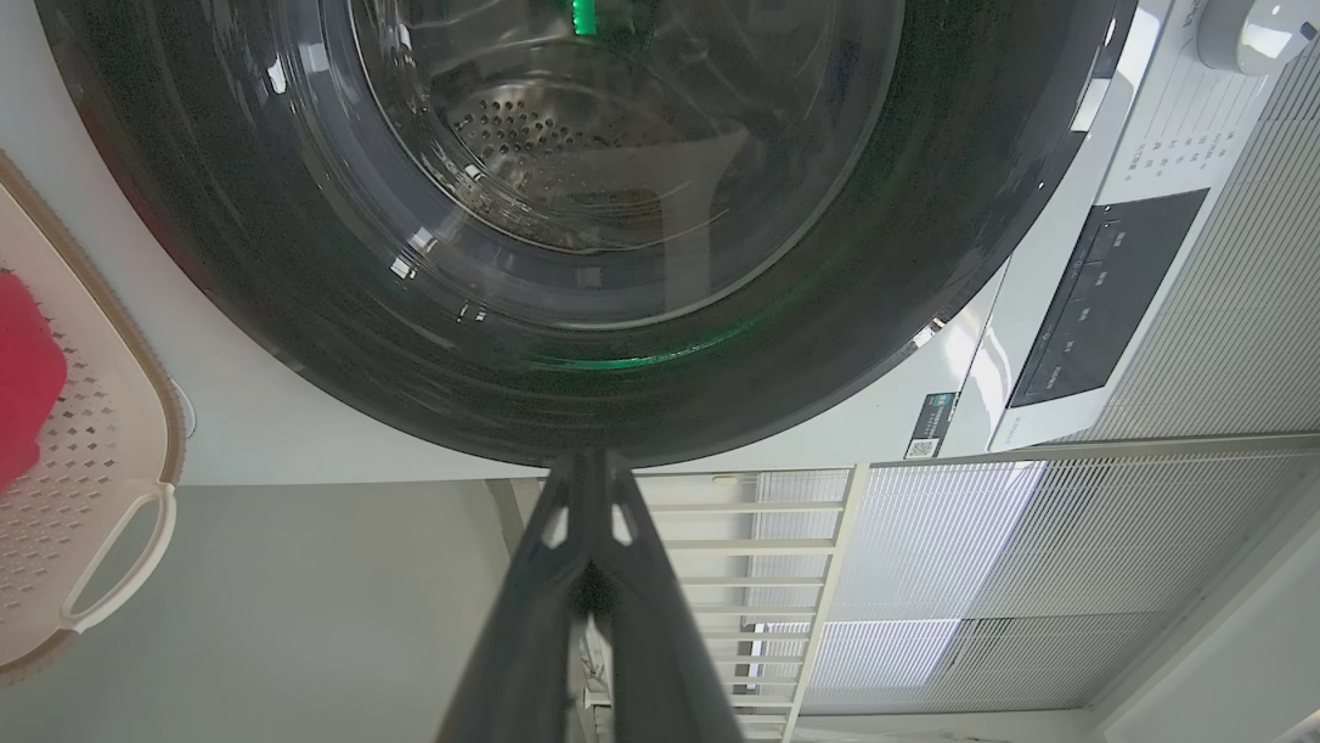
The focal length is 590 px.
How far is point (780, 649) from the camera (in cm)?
194.8
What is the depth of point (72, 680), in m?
0.495
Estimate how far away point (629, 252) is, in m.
0.385
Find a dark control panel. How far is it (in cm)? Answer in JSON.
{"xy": [1105, 299], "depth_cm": 37.8}
